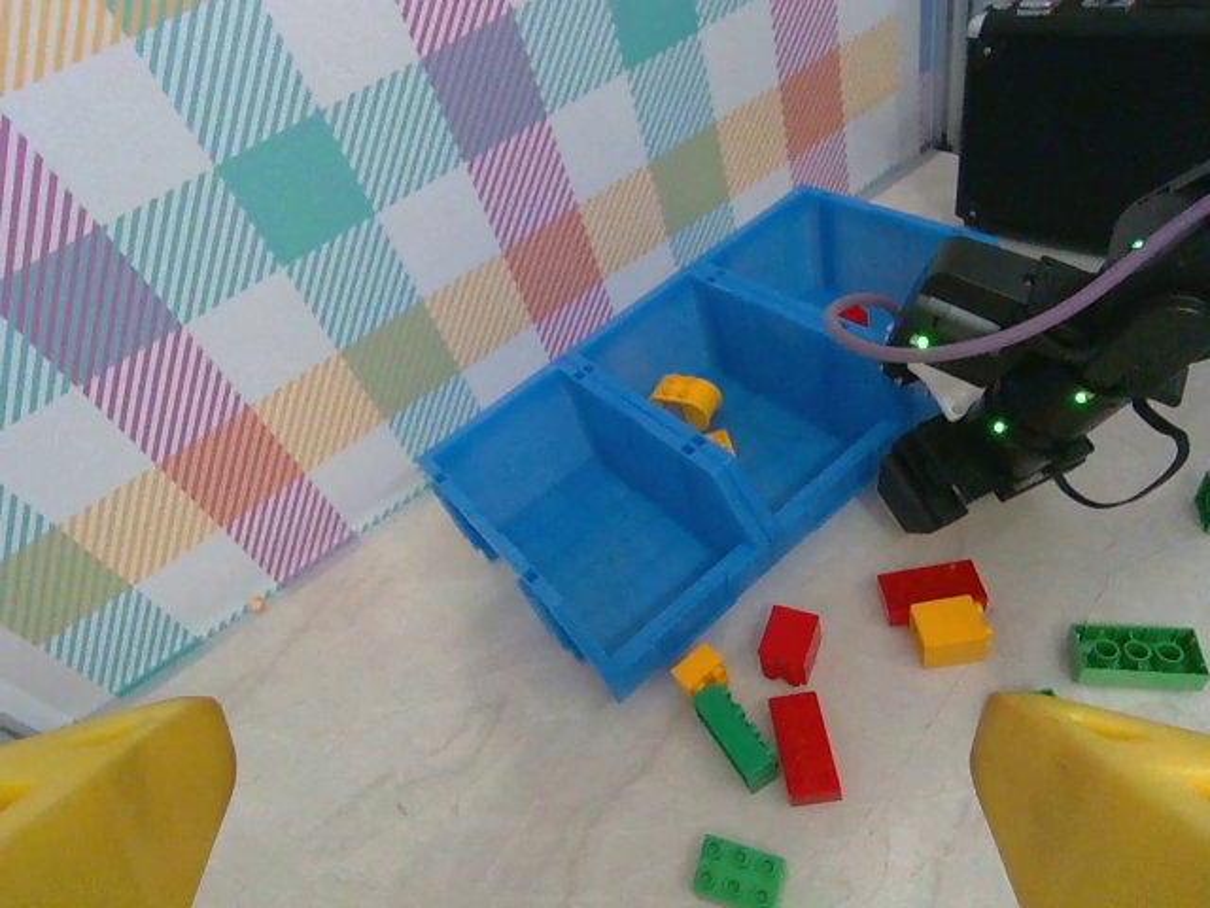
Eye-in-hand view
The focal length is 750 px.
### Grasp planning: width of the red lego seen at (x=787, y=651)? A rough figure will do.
Looks like 4 centimeters.

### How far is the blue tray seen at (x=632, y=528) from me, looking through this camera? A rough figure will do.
Close to 63 centimeters.

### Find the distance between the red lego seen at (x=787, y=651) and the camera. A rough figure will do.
It's about 49 centimeters away.

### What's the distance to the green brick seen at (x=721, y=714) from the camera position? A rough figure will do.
Around 48 centimeters.

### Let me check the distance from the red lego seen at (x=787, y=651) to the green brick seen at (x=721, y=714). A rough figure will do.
It comes to 6 centimeters.

